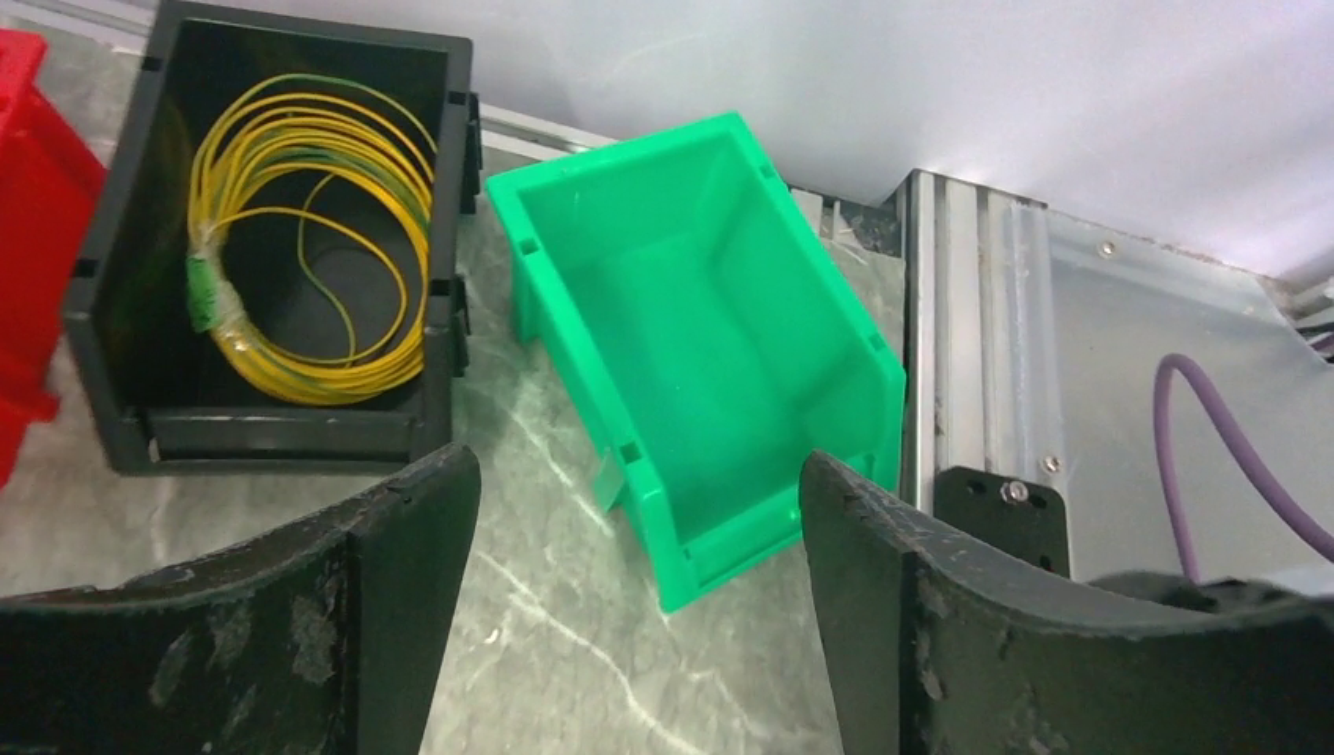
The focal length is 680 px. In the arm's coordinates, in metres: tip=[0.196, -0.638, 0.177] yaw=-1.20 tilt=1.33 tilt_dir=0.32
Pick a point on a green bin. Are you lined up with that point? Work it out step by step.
Green bin: at (729, 368)
Where the gripper would land if lowered vertically: (574, 577)
Gap right in the image ≈ 0.070 m
Gap up in the image ≈ 0.105 m
Image right, in the arm's axes = (cos(yaw), sin(yaw)) = (cos(-1.20), sin(-1.20)) = (0.362, -0.932)
Image up, in the arm's axes = (-sin(yaw), cos(yaw)) = (0.932, 0.362)
Move = gap right · image right + gap up · image up = 0.070 · (0.362, -0.932) + 0.105 · (0.932, 0.362) = (0.123, -0.027) m
New position = tip + move = (0.196, -0.638) + (0.123, -0.027) = (0.319, -0.665) m
Length of the move = √(0.123² + (-0.027)²) = 0.126 m
Lined up (within 0.02 m)? 0.126 ≥ 0.02, so no
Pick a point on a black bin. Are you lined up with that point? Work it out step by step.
Black bin: at (187, 420)
Where the gripper would land if lowered vertically: (574, 577)
Gap right in the image ≈ -0.147 m
Gap up in the image ≈ 0.041 m
Image right, in the arm's axes = (cos(yaw), sin(yaw)) = (cos(-1.20), sin(-1.20)) = (0.362, -0.932)
Image up, in the arm's axes = (-sin(yaw), cos(yaw)) = (0.932, 0.362)
Move = gap right · image right + gap up · image up = -0.147 · (0.362, -0.932) + 0.041 · (0.932, 0.362) = (-0.015, 0.152) m
New position = tip + move = (0.196, -0.638) + (-0.015, 0.152) = (0.181, -0.486) m
Length of the move = √((-0.015)² + 0.152²) = 0.153 m
Lined up (within 0.02 m)? 0.153 ≥ 0.02, so no
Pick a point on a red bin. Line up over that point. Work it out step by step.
Red bin: at (52, 173)
Where the gripper would land if lowered vertically: (574, 577)
Gap right in the image ≈ -0.216 m
Gap up in the image ≈ 0.133 m
Image right, in the arm's axes = (cos(yaw), sin(yaw)) = (cos(-1.20), sin(-1.20)) = (0.362, -0.932)
Image up, in the arm's axes = (-sin(yaw), cos(yaw)) = (0.932, 0.362)
Move = gap right · image right + gap up · image up = -0.216 · (0.362, -0.932) + 0.133 · (0.932, 0.362) = (0.046, 0.249) m
New position = tip + move = (0.196, -0.638) + (0.046, 0.249) = (0.242, -0.389) m
Length of the move = √(0.046² + 0.249²) = 0.253 m
Lined up before moving (within 0.02 m)? 0.253 ≥ 0.02, so no
